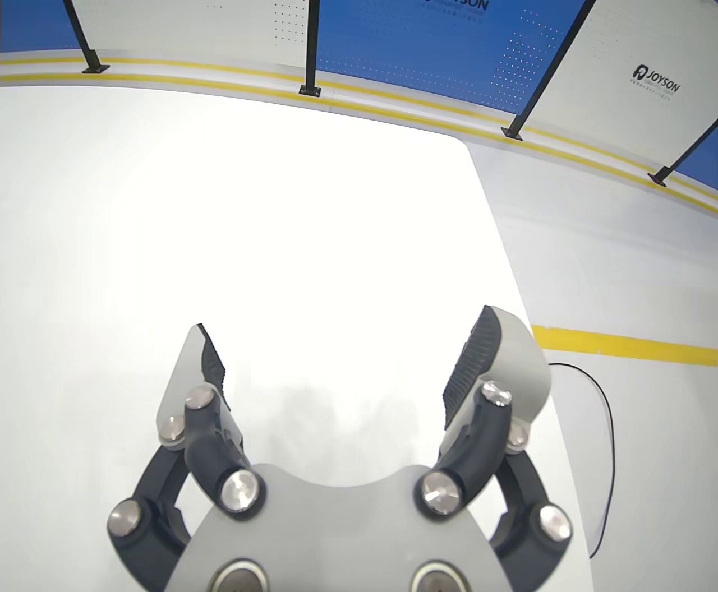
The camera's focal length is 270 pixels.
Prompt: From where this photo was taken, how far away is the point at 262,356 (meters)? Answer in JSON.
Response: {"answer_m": 0.196}

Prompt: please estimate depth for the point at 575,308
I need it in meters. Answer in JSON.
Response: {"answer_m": 1.218}

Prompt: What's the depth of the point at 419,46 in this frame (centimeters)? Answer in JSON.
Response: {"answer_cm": 154.7}

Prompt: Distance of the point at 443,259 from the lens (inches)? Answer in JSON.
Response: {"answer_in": 10.7}

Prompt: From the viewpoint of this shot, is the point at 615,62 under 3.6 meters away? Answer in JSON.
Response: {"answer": true}

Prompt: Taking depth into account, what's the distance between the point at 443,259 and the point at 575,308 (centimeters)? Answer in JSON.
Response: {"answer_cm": 135.8}

